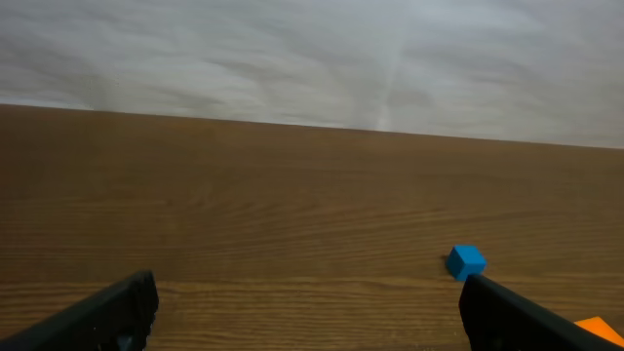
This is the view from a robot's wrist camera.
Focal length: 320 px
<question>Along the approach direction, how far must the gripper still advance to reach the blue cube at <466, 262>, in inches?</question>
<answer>7.8 inches along the approach axis.</answer>
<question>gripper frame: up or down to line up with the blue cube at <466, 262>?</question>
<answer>Move the gripper down.</answer>
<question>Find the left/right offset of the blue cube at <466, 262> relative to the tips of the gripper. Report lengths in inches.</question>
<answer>6.3 inches to the right, roughly.</answer>
